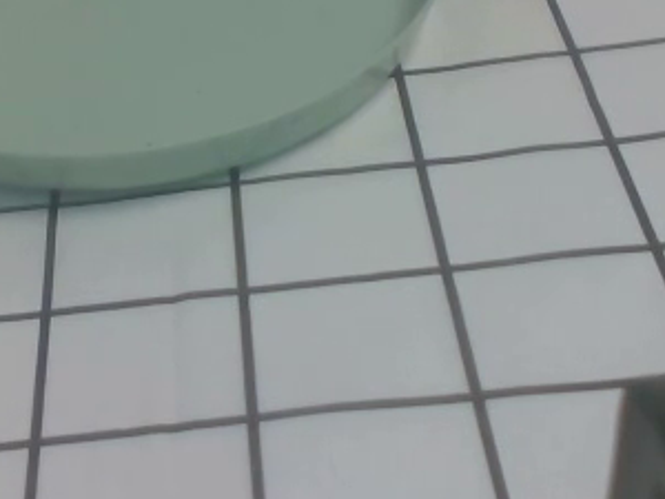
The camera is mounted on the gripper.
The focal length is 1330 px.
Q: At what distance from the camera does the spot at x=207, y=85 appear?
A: 355 mm.
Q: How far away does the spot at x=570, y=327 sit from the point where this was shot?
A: 292 mm.
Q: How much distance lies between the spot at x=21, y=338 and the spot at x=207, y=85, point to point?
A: 94 mm.
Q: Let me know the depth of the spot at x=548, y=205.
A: 319 mm.
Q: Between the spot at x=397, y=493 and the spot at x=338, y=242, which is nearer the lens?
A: The spot at x=397, y=493.
